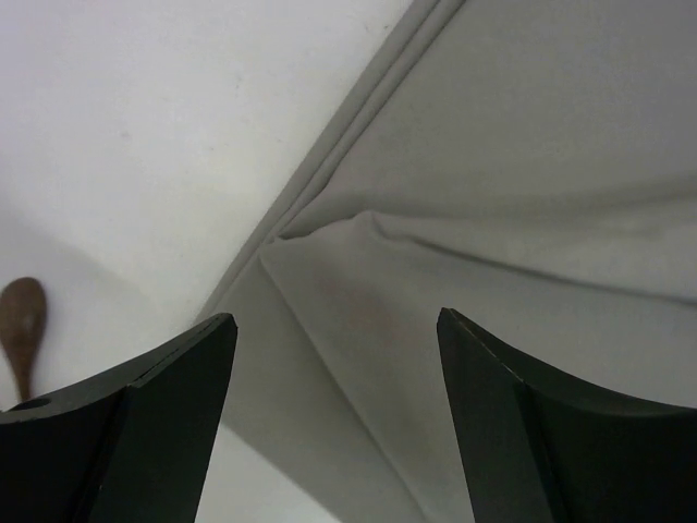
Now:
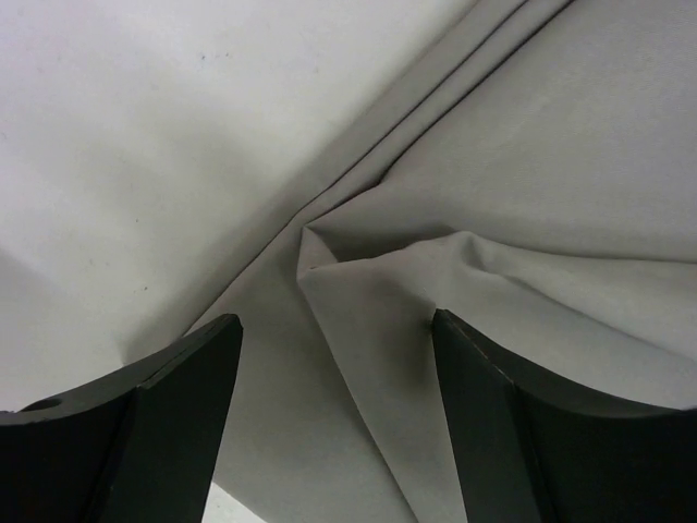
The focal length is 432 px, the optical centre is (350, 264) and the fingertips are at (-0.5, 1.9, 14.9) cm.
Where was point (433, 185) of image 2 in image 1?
[348, 188]
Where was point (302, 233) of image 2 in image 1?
[274, 238]
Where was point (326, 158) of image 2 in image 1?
[288, 189]
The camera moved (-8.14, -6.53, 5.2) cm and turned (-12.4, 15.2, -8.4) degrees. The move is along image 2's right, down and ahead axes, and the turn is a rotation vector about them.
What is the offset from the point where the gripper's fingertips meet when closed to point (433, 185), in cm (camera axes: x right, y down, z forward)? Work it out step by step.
In image 1: (348, 188)
Lens distortion: small
With the camera's turn undone = (348, 188) rotated by (12.4, -15.2, 8.4) degrees = (246, 73)
Parallax in x = 246 - 433 = -187 px
Pixels from centre = 246 - 350 = -104 px
Depth = (focal length · move right - pixels from centre · move ahead) / parallax = (432 · (-8.14) - (-104) · 5.2) / (-187) = (-3516.48 - (-540.8)) / (-187) = -2975.68 / (-187) = 15.9 cm
Right of the camera = (x - centre x) · depth / focal length = (433 - 350) · 15.9 / 432 = 3.1 cm
Down from the camera = (y - centre y) · depth / focal length = (185 - 264) · 15.9 / 432 = -2.9 cm
From the fingertips = (right, down, depth) - fingertips = (3.1, -2.9, 15.9) - (-0.5, 1.9, 14.9) = (3.6, -4.8, 1.0) cm
Between the fingers? no
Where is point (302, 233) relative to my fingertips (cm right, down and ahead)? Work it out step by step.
In image 1: (274, 238)
Lens distortion: small
With the camera's turn undone = (274, 238) rotated by (12.4, -15.2, 8.4) degrees = (154, 113)
Parallax in x = 154 - 302 = -148 px
Pixels from centre = 154 - 350 = -196 px
Depth = (focal length · move right - pixels from centre · move ahead) / parallax = (432 · (-8.14) - (-196) · 5.2) / (-148) = (-3516.48 - (-1019.2)) / (-148) = -2497.28 / (-148) = 16.9 cm
Right of the camera = (x - centre x) · depth / focal length = (302 - 350) · 16.9 / 432 = -1.9 cm
Down from the camera = (y - centre y) · depth / focal length = (233 - 264) · 16.9 / 432 = -1.2 cm
From the fingertips = (right, down, depth) - fingertips = (-1.9, -1.2, 16.9) - (-0.5, 1.9, 14.9) = (-1.4, -3.1, 2.0) cm
Between the fingers? no
